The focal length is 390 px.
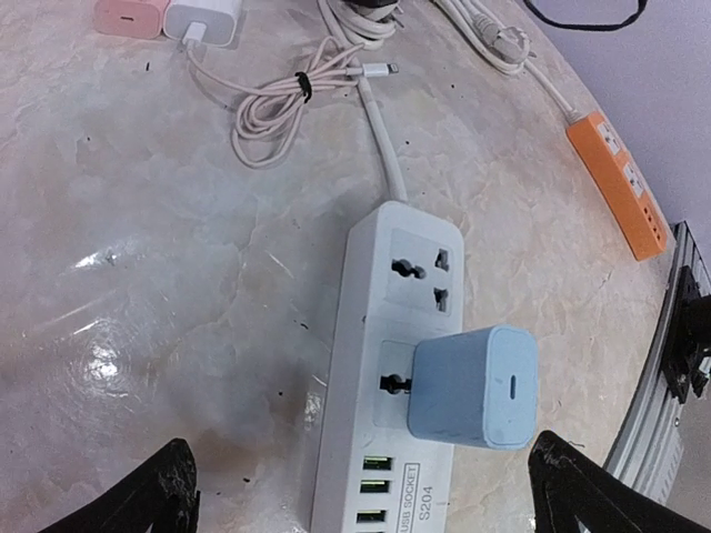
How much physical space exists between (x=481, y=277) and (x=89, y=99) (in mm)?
241

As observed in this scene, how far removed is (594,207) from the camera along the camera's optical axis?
32.2 cm

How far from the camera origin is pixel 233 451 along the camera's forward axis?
143 millimetres

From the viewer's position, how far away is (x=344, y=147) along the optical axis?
21.2 centimetres

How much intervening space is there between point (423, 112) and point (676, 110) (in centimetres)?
45.1

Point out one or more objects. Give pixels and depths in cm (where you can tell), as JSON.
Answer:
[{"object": "blue charger plug", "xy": [472, 386], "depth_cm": 11.9}, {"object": "coiled cord", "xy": [279, 111]}, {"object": "white power strip", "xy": [383, 289], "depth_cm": 15.7}]

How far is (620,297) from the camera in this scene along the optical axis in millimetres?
300

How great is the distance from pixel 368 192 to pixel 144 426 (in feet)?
0.52

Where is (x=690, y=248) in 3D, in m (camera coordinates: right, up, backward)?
(0.520, 0.030, -0.456)

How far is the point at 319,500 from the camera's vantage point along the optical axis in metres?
0.14

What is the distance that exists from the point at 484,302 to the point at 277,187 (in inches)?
5.27

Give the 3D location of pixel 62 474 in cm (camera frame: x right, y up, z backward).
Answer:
(-11.6, -8.2, -10.9)

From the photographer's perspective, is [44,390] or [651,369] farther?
[651,369]

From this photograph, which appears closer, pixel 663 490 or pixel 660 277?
pixel 663 490

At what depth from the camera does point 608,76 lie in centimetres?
44.4

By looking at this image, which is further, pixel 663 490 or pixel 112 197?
pixel 663 490

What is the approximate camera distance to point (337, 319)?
0.17m

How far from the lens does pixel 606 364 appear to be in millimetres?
264
